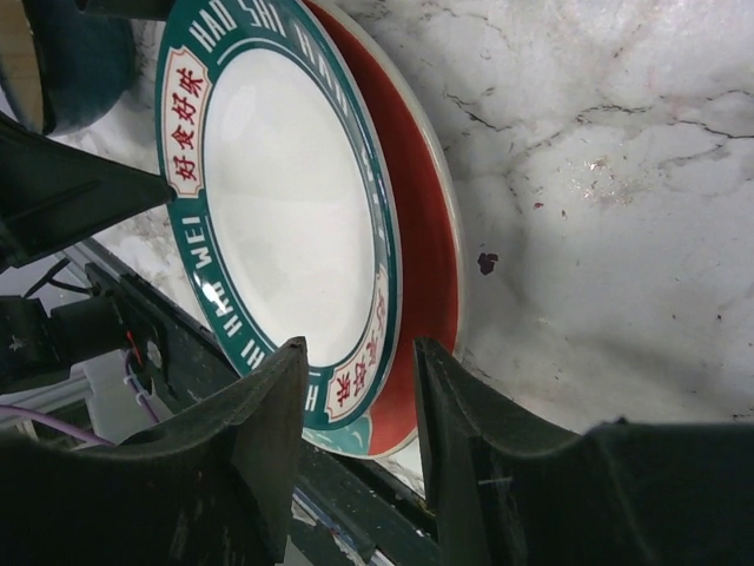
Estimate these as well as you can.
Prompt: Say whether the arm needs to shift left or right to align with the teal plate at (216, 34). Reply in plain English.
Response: The lateral correction needed for the teal plate at (216, 34) is to the left.

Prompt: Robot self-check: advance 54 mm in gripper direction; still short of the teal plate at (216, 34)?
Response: yes

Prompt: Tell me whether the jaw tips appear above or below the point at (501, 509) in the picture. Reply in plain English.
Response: The jaw tips appear above the point at (501, 509) in the picture.

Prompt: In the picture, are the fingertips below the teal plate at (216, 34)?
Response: Yes.

